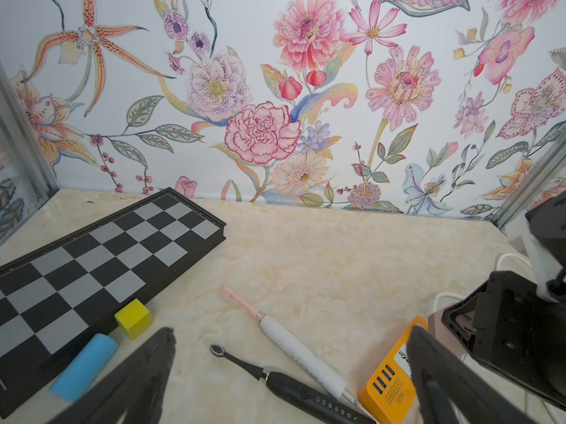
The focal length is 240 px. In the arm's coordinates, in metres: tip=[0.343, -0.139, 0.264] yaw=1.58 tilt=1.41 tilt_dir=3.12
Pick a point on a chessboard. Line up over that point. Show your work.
Chessboard: pixel (84, 264)
Going straight down, the gripper lands: below the picture
Offset right in the picture: about -0.256 m
Offset up in the picture: about 0.178 m
Picture right, in the arm's axes = (cos(yaw), sin(yaw)) = (cos(1.58), sin(1.58)) = (-0.009, 1.000)
Picture up, in the arm's axes = (-sin(yaw), cos(yaw)) = (-1.000, -0.009)
Move = offset right * picture right + offset up * picture up = -0.256 * (-0.009, 1.000) + 0.178 * (-1.000, -0.009) = (-0.176, -0.258) m
New position = tip + move = (0.343, -0.139) + (-0.176, -0.258) = (0.167, -0.397) m
Length of the move = sqrt((-0.176)^2 + (-0.258)^2) = 0.312 m
Lined up to begin with (within 0.02 m)? 0.312 >= 0.02, so no
